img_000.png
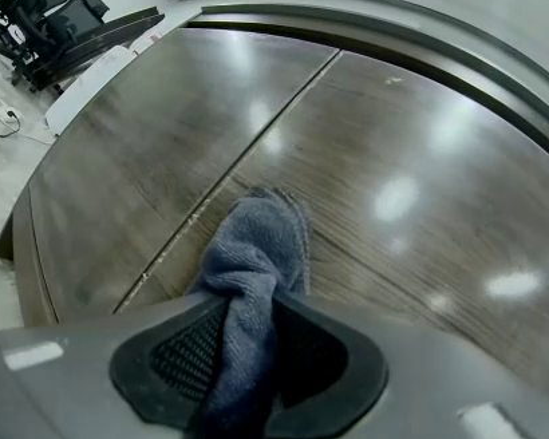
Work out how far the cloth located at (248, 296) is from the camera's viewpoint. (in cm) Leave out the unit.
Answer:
10.0
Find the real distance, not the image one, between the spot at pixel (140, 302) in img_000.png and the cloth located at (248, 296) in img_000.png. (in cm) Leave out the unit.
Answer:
10.3
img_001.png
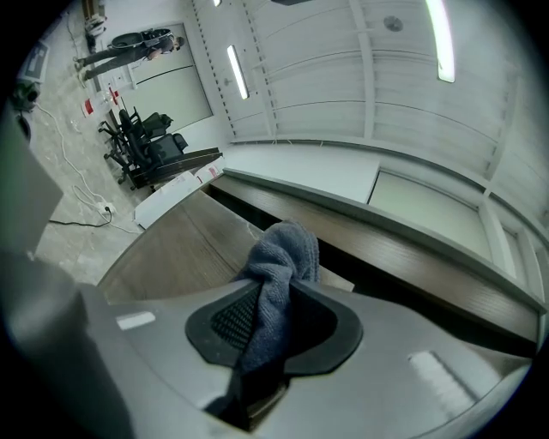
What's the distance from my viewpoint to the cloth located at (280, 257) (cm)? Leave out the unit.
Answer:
10.8
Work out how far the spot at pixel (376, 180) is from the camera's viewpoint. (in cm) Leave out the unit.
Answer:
126.9
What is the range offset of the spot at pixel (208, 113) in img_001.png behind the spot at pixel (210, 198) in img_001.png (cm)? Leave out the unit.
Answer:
239.4
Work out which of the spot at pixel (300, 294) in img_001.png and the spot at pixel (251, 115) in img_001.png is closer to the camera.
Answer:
spot at pixel (300, 294) in img_001.png
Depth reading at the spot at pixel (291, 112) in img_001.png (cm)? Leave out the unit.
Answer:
193.1
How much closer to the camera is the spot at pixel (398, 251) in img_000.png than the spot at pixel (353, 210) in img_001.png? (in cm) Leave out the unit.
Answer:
2.2
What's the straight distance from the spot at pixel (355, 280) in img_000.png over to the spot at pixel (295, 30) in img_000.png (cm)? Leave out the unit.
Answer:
32.0
